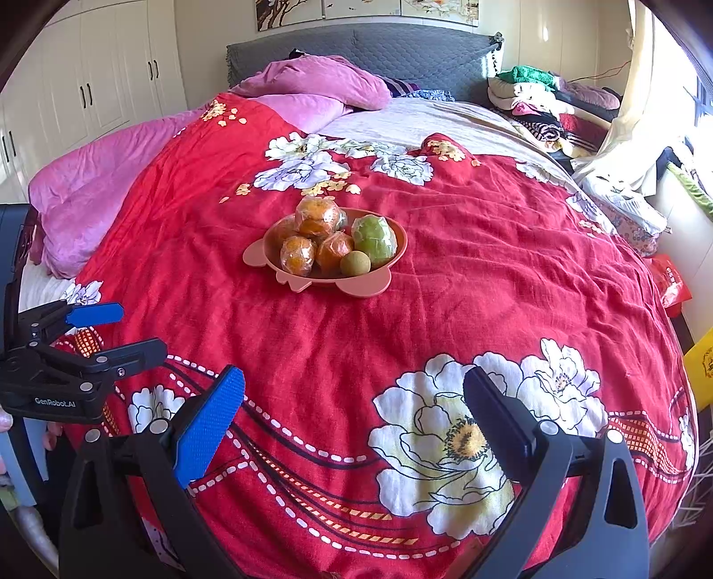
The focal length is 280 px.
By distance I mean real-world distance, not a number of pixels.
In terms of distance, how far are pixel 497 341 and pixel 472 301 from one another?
0.140 feet

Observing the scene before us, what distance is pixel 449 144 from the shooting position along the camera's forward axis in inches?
17.66

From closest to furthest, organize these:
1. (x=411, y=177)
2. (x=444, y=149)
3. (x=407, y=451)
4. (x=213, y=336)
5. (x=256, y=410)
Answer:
(x=407, y=451)
(x=256, y=410)
(x=213, y=336)
(x=411, y=177)
(x=444, y=149)

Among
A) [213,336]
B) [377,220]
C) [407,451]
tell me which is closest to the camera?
[407,451]

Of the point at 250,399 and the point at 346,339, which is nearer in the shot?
the point at 250,399

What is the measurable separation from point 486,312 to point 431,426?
101 millimetres

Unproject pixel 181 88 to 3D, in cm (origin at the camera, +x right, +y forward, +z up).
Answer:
(-176.2, 177.1, 210.1)

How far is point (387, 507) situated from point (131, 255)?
0.434 m

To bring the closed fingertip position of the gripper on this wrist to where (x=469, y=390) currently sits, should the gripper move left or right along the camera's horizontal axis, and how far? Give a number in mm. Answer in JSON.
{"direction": "right", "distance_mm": 47}

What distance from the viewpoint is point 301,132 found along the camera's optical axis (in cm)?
56.5

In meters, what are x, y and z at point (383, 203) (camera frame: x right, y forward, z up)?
(0.040, 0.338, 0.117)

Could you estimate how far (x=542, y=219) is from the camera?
303 mm

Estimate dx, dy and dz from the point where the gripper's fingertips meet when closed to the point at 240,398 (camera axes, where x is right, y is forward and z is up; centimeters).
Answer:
(-5.0, -2.4, -0.9)

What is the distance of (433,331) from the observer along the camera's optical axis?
0.641 ft

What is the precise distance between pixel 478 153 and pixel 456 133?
0.608 ft

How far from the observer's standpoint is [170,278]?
0.262m

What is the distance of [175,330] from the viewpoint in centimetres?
21.2

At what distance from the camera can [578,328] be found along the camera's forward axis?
204 mm

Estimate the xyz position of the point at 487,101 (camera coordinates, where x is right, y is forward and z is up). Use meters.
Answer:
(0.965, 1.420, 1.381)

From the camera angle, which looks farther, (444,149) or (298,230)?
(444,149)

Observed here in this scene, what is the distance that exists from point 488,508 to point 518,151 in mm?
853

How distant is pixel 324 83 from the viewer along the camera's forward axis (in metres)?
0.750

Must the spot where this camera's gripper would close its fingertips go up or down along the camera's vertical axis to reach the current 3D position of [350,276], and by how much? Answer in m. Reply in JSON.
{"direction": "up", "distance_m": 0.052}

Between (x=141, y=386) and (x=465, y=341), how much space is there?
0.891 feet

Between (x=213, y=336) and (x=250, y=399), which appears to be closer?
(x=250, y=399)

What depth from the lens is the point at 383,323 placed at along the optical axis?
8.27 inches

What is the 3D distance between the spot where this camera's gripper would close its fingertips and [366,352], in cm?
7.1
